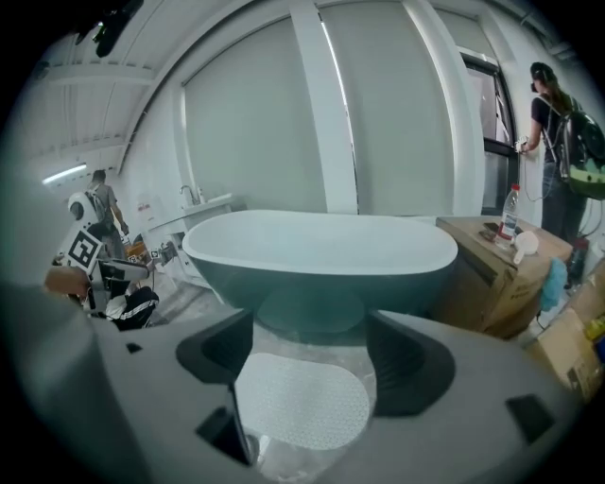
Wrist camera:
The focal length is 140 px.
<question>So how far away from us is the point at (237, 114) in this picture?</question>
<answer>approx. 99.5 centimeters</answer>
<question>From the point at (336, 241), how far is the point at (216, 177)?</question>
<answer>approx. 141.7 centimeters</answer>
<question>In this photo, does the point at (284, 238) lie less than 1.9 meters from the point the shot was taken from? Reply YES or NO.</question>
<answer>YES</answer>
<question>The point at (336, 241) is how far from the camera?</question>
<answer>approx. 92.6 centimeters</answer>
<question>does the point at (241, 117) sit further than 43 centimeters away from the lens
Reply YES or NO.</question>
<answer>YES</answer>
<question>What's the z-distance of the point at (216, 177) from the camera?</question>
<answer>approx. 132.3 centimeters</answer>
